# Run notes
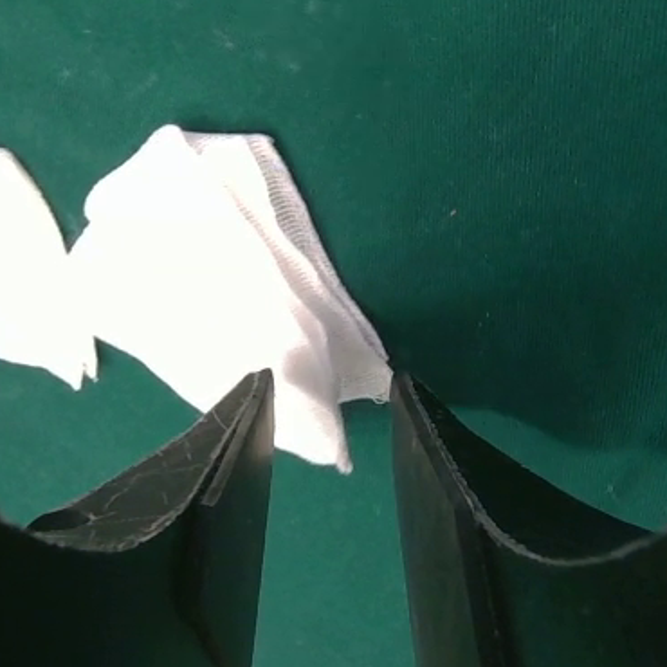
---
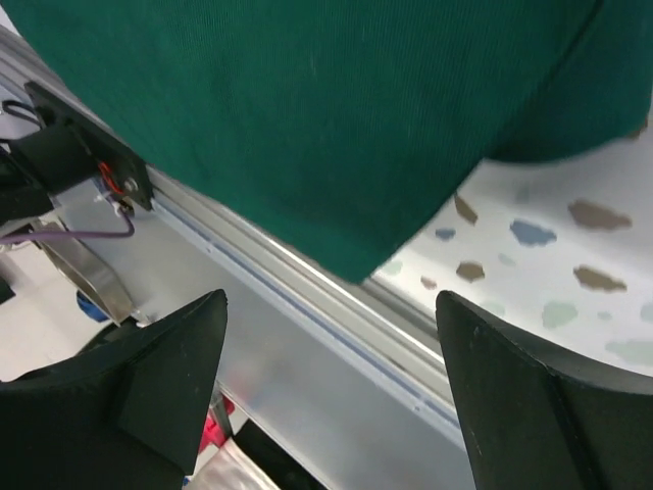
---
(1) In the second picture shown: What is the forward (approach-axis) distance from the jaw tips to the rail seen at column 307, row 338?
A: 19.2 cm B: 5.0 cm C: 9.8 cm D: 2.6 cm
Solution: C
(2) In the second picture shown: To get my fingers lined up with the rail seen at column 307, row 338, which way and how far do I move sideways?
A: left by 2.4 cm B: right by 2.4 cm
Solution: A
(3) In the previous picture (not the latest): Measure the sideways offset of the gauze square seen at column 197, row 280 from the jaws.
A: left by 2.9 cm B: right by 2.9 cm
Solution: A
